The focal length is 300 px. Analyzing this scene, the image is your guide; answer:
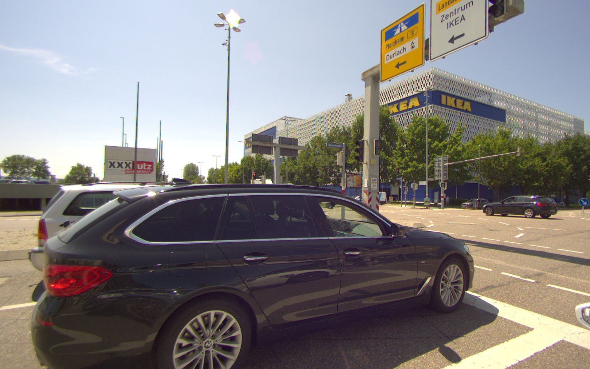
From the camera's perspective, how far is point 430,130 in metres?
51.8

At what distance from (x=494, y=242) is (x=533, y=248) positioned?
88 centimetres

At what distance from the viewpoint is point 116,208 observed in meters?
2.23

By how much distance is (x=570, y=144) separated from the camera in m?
66.3

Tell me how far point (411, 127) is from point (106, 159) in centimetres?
4722

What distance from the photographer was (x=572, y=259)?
6439 millimetres

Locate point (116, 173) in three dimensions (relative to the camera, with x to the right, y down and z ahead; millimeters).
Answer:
(-19463, -1341, 32605)

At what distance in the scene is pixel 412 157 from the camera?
5219cm

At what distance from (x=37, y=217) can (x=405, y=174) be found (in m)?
52.0

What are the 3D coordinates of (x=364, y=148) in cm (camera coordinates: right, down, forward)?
(254, -140, 1144)

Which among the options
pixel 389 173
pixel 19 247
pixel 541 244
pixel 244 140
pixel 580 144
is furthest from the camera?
pixel 580 144

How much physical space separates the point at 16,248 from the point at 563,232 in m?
16.1

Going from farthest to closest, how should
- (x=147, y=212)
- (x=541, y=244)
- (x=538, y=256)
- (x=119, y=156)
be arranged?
(x=119, y=156), (x=541, y=244), (x=538, y=256), (x=147, y=212)

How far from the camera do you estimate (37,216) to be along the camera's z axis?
13.4 feet

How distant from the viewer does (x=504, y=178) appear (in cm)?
5886

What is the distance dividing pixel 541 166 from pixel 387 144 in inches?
1033

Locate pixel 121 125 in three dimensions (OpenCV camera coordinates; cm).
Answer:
(-3220, -1072, 5545)

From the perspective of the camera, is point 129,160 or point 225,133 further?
point 129,160

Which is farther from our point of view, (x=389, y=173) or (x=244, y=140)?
(x=389, y=173)

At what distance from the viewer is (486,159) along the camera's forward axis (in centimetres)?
5523

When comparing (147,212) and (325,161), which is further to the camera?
(325,161)

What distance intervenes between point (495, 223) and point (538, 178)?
2795 inches

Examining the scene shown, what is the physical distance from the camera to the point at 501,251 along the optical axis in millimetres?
7168
